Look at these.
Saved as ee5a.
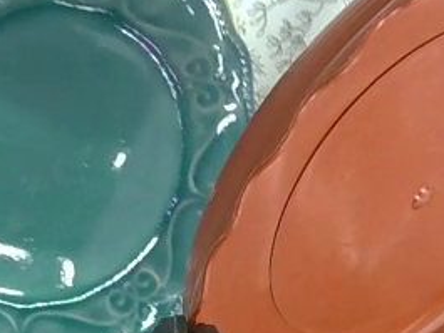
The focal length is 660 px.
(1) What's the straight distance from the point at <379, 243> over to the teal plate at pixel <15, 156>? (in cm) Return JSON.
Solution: {"estimate_cm": 16}
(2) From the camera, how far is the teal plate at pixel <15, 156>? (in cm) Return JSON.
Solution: {"estimate_cm": 27}
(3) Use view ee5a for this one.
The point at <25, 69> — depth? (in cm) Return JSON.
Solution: {"estimate_cm": 27}
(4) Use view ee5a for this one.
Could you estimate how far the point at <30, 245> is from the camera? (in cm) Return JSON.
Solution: {"estimate_cm": 29}
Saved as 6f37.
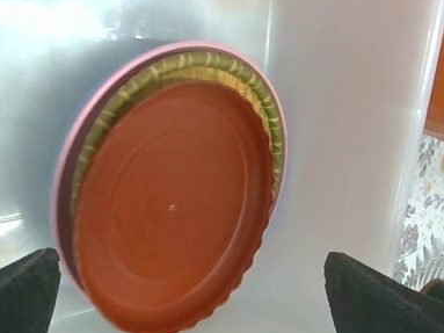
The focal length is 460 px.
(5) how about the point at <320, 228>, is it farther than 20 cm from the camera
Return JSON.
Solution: {"estimate": true}
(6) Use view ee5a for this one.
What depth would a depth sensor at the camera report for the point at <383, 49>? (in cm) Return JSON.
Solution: {"estimate_cm": 15}
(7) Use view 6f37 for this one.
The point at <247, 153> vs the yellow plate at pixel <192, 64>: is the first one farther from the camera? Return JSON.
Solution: {"estimate": true}
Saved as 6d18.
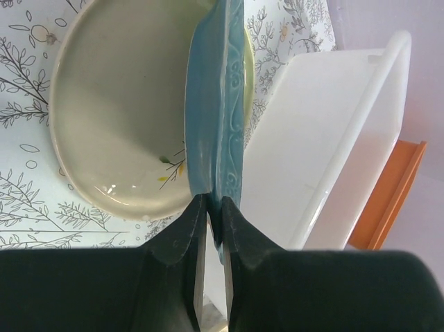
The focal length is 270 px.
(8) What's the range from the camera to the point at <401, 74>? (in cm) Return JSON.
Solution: {"estimate_cm": 32}
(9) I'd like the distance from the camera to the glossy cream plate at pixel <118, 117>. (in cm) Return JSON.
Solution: {"estimate_cm": 21}
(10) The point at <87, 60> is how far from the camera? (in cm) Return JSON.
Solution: {"estimate_cm": 18}
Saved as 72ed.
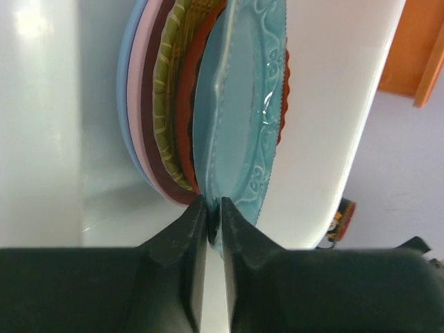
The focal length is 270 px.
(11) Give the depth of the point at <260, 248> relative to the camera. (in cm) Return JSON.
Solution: {"estimate_cm": 8}
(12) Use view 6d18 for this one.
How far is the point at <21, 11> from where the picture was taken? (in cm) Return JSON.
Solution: {"estimate_cm": 15}
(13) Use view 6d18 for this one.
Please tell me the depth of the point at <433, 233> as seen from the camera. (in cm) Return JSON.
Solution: {"estimate_cm": 81}
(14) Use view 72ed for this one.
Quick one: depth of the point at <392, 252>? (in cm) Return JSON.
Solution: {"estimate_cm": 3}
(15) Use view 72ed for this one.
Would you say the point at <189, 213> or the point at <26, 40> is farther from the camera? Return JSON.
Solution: {"estimate": "point at <26, 40>"}
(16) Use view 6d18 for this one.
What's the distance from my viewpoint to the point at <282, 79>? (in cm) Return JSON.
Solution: {"estimate_cm": 36}
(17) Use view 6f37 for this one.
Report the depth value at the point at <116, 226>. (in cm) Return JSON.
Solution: {"estimate_cm": 28}
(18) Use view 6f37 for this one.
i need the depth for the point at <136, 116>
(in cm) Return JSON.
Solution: {"estimate_cm": 27}
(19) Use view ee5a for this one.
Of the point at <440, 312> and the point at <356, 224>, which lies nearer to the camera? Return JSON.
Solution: {"estimate": "point at <356, 224>"}
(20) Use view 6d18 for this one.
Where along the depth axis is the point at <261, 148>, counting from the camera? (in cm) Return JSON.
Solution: {"estimate_cm": 34}
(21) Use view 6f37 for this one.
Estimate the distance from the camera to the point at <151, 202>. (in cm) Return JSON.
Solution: {"estimate_cm": 30}
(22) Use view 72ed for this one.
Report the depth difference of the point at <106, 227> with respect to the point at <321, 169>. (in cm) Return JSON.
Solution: {"estimate_cm": -9}
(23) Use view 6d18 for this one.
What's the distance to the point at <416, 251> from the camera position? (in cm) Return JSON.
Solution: {"estimate_cm": 82}
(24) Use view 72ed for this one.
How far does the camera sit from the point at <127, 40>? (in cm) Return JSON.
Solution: {"estimate_cm": 14}
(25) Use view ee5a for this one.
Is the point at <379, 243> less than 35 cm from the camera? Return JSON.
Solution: {"estimate": true}
